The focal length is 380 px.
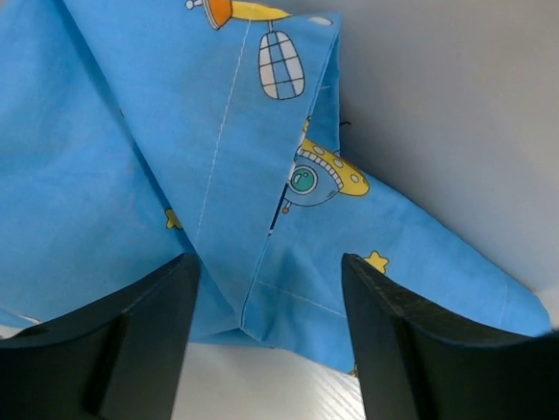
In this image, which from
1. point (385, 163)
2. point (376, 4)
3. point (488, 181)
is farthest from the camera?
point (385, 163)

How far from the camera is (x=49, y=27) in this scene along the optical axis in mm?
148

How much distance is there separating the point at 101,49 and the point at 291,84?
0.230 ft

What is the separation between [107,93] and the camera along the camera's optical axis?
15.9 cm

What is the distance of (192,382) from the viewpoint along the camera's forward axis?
18.8 cm

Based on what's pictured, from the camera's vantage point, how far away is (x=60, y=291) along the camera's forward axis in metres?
0.156

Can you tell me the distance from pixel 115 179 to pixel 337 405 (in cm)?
15.3

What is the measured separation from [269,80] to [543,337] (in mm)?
125

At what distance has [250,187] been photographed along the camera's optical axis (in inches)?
5.92

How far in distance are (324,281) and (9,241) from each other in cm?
13.6

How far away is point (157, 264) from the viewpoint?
16.9 cm

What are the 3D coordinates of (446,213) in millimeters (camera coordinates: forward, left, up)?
(200, -89, -2)

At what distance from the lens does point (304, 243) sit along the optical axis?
18.4cm

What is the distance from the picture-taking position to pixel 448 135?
0.530ft

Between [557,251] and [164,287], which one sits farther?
[557,251]

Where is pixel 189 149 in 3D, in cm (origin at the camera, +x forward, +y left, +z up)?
(14.8, 3.5, 2.4)

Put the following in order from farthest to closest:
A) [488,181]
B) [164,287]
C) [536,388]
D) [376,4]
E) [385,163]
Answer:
[385,163], [488,181], [376,4], [164,287], [536,388]

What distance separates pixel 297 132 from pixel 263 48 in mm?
33

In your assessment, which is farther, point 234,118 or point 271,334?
point 271,334

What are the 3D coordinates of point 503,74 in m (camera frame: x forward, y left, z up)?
(0.127, -0.076, 0.046)

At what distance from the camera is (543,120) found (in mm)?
129

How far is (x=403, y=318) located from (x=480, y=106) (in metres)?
0.100

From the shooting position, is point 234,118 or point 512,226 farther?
point 512,226
